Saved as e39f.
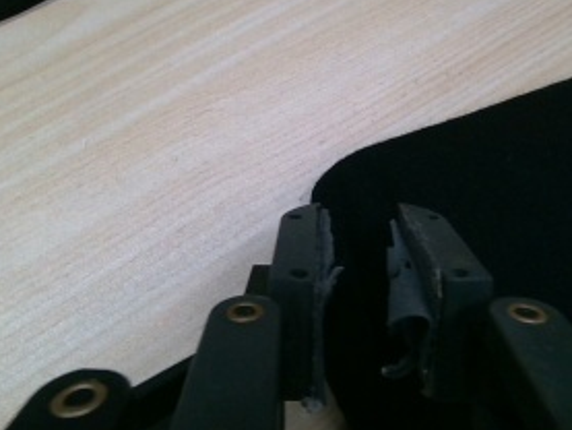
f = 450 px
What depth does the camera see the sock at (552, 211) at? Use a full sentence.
The sock at (552, 211) lies at roughly 120 mm from the camera.
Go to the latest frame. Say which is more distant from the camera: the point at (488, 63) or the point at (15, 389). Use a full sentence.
From the camera's viewpoint, the farther of the point at (488, 63) and the point at (15, 389) is the point at (488, 63).
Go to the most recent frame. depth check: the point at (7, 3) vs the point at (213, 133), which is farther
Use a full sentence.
When the point at (7, 3) and the point at (213, 133) are compared by camera distance, the farther is the point at (7, 3).
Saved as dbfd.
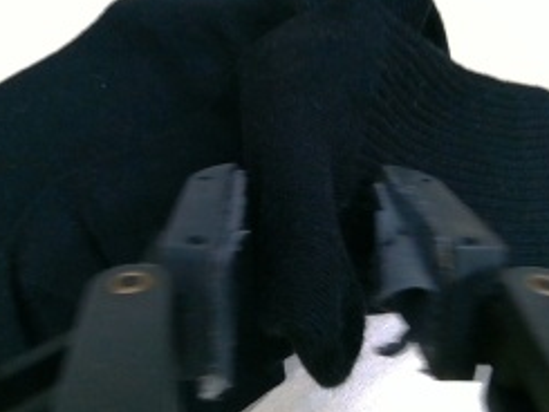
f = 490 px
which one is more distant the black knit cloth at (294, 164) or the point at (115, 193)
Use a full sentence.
Comparing how far the black knit cloth at (294, 164) and the point at (115, 193) are from the camera, the farther is the point at (115, 193).
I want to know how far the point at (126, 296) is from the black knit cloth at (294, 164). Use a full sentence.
The Euclidean distance from the point at (126, 296) to the black knit cloth at (294, 164) measures 45 mm.
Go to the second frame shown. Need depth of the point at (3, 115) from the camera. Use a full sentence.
Along the camera's viewing axis, the point at (3, 115) is 149 mm out.
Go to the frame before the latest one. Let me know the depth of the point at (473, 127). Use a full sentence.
The camera sees the point at (473, 127) at a depth of 132 mm.
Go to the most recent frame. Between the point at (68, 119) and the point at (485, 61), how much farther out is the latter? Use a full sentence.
The difference in camera distance, the point at (485, 61) minus the point at (68, 119), is 27 mm.
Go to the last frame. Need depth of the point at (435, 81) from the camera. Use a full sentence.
The point at (435, 81) appears at a camera distance of 123 mm.
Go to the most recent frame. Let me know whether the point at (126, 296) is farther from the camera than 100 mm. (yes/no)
no
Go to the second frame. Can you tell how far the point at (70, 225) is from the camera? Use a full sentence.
The distance from the camera to the point at (70, 225) comes out to 135 mm.
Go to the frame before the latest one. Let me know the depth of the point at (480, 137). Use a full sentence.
From where the picture was taken, the point at (480, 137) is about 130 mm away.
